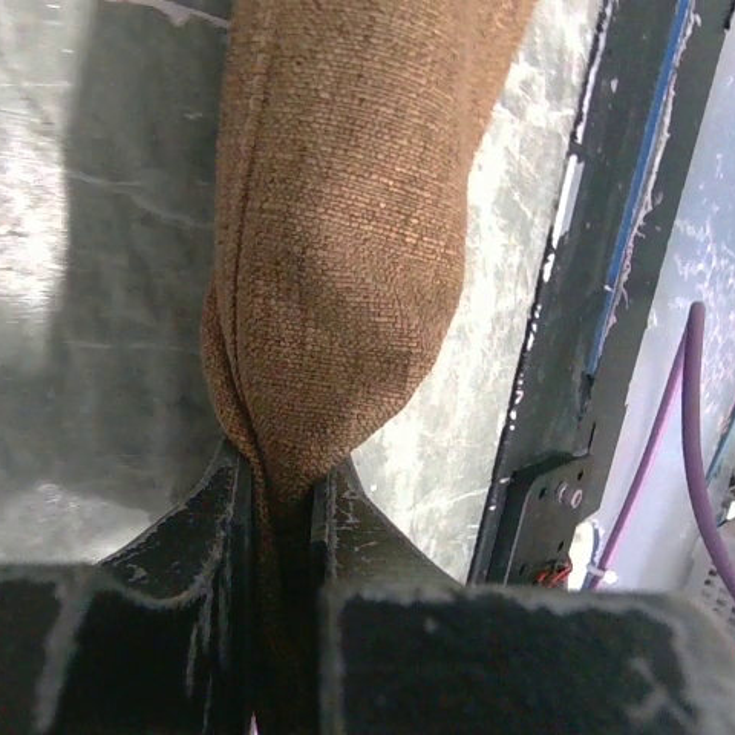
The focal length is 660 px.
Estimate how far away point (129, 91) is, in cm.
12.6
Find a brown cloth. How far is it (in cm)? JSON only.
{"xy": [363, 77], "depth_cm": 10.8}
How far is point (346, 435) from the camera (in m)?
0.12
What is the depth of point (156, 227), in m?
0.14
